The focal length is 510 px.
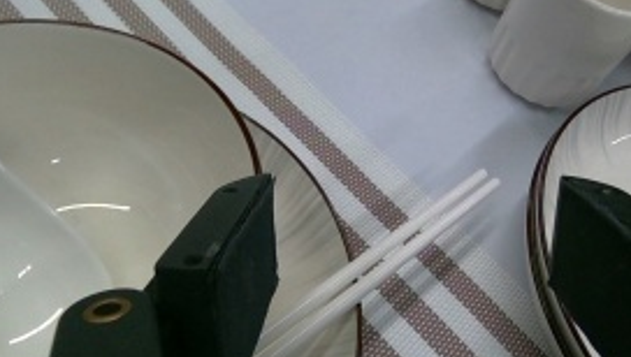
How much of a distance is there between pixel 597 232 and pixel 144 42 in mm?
129

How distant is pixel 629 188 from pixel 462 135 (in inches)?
3.23

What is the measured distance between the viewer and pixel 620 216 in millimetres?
78

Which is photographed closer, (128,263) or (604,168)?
(128,263)

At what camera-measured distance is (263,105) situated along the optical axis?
236 mm

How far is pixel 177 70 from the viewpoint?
0.151 metres

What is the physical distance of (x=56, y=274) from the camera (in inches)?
6.07

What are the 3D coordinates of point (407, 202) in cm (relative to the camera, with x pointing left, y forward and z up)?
(-4.1, 21.9, -1.1)

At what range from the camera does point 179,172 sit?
174 millimetres

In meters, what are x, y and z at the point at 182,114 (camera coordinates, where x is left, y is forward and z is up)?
(0.040, 0.161, 0.020)

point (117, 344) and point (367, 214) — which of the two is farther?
point (367, 214)

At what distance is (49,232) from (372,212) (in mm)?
117

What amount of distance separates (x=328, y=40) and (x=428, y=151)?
80 millimetres

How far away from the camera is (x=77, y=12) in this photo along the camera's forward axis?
25.0 centimetres

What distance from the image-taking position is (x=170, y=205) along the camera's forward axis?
0.179 meters

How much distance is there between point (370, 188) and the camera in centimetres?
22.0

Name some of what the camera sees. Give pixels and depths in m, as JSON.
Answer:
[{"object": "small plate", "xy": [309, 209], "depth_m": 0.182}, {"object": "bowl", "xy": [112, 124], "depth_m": 0.176}]

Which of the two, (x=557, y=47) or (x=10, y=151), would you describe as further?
(x=557, y=47)
